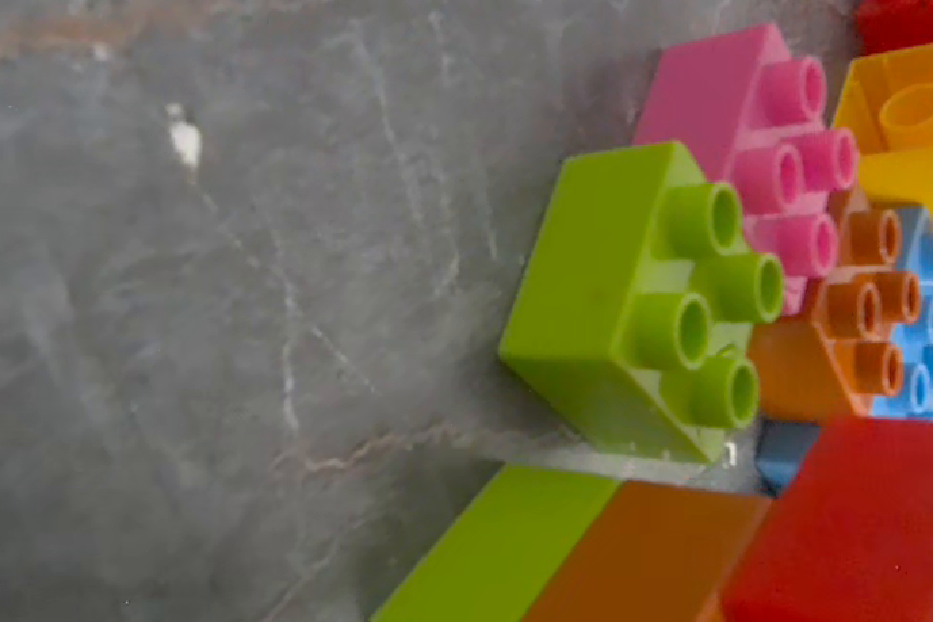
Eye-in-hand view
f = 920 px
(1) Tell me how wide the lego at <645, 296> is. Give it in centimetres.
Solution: Roughly 3.5 cm.
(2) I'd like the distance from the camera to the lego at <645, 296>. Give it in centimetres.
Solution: I'd estimate 11.7 cm.
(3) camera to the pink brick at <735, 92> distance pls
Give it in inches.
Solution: Somewhere near 5.4 in.
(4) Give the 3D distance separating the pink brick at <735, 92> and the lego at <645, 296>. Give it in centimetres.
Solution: That's roughly 4.2 cm.
